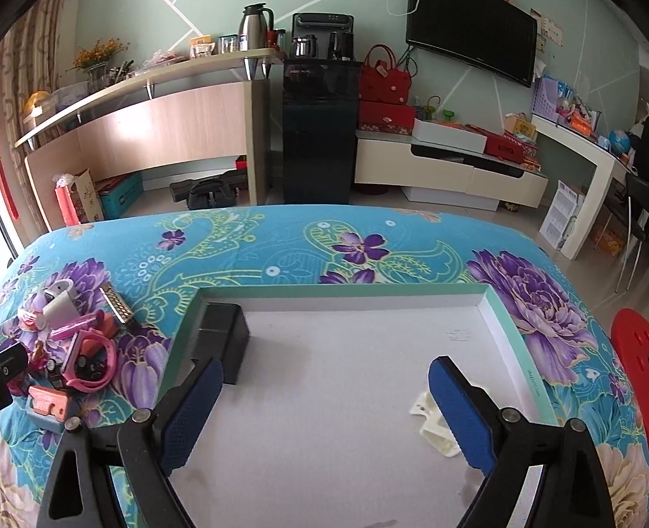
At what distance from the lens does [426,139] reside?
1.214 meters

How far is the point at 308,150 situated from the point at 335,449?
3.886 ft

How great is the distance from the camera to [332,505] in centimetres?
11.9

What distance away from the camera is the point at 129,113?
1.011 meters

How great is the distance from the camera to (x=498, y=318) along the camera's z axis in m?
0.224

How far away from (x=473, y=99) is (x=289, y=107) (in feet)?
3.957

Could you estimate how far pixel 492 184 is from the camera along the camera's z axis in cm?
130.8

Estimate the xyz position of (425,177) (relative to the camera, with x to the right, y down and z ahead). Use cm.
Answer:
(51.9, -45.1, 127.8)

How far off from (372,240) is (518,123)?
184.0 cm

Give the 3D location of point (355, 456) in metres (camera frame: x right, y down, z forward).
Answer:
(0.021, 0.128, 0.147)

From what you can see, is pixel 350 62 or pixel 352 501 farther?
pixel 350 62

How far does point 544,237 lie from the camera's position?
51.95 inches

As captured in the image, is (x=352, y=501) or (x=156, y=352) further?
(x=156, y=352)

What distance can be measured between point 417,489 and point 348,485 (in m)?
0.048

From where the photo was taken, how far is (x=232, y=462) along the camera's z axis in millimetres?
139

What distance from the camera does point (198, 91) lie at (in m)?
1.032

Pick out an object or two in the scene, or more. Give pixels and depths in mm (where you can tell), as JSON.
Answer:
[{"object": "flowered blue cloth", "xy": [281, 246], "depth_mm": 320}, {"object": "black charger", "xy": [224, 338], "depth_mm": 178}, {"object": "red stool", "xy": [639, 378]}, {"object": "white tray", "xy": [515, 338], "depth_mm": 196}, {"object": "cream clip", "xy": [433, 422], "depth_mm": 160}]

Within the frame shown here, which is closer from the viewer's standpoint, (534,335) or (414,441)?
(414,441)
